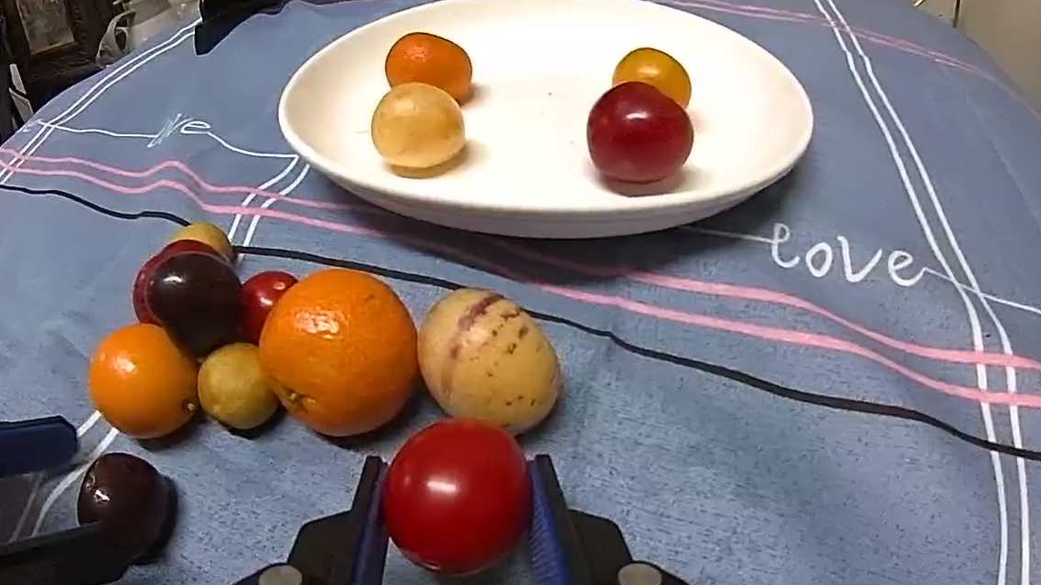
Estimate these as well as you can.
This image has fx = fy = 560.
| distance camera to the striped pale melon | 133 millimetres |
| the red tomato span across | 30 millimetres |
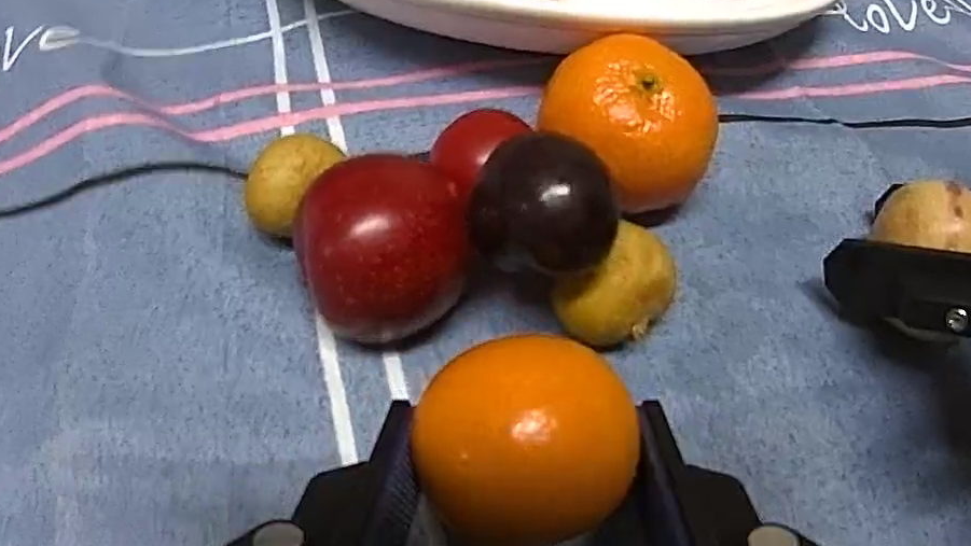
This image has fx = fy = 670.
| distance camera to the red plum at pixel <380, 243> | 121 millimetres |
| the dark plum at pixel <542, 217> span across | 28 millimetres |
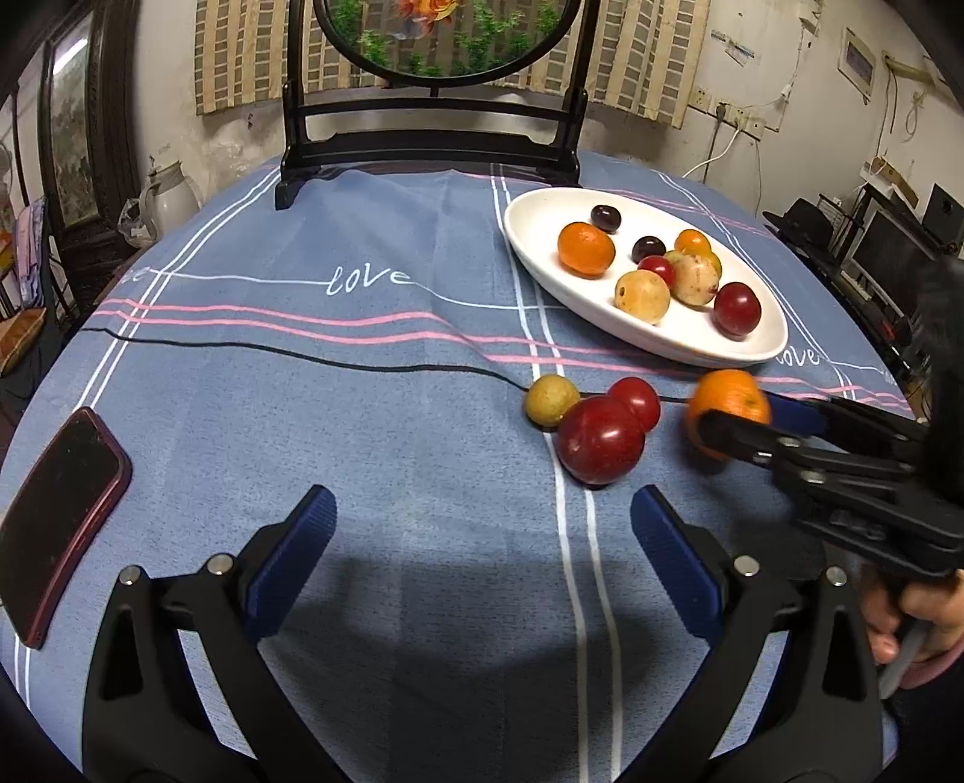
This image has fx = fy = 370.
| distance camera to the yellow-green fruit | 169 millimetres |
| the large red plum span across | 37 millimetres |
